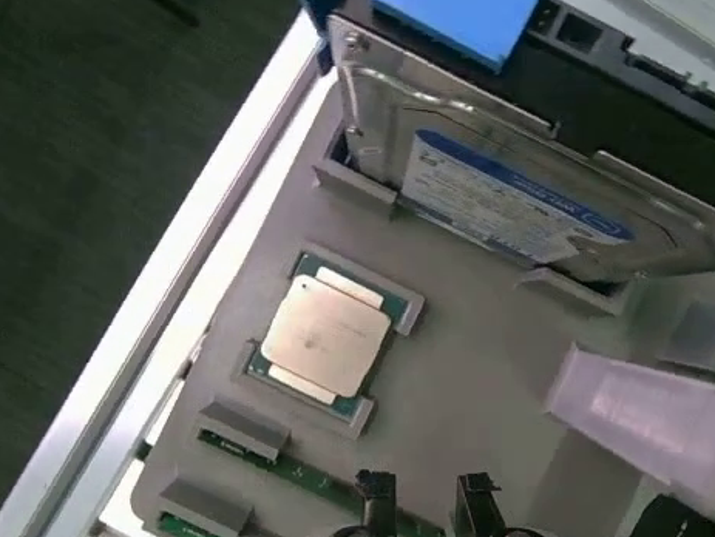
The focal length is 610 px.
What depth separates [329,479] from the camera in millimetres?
246

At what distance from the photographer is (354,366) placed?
0.24 metres

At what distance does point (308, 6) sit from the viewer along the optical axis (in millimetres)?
124

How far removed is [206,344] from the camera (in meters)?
0.26

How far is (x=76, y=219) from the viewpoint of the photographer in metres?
1.14

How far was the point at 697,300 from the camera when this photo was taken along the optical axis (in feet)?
0.83

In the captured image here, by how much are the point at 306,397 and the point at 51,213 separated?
1055 millimetres

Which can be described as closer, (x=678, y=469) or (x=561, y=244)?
(x=678, y=469)

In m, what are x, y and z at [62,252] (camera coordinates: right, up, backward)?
(-0.531, 0.028, -1.138)

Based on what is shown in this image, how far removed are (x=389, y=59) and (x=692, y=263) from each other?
0.276 feet

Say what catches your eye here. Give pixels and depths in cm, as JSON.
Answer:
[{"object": "holder", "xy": [411, 310], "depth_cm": 24.4}, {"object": "blue-labelled hard drive", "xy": [527, 201], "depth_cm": 15.7}, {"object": "silver CPU", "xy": [323, 335], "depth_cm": 24.3}, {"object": "ram", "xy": [277, 463], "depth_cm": 23.7}]

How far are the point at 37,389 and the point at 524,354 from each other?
109.6 cm

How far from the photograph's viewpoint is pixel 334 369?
0.794 ft

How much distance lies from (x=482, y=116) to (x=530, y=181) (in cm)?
2.9

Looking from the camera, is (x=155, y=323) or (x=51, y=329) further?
(x=51, y=329)

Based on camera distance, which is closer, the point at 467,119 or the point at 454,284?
the point at 467,119

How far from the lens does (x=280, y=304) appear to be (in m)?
0.24

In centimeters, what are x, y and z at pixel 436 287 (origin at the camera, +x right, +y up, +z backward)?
(3.3, -0.8, -25.5)
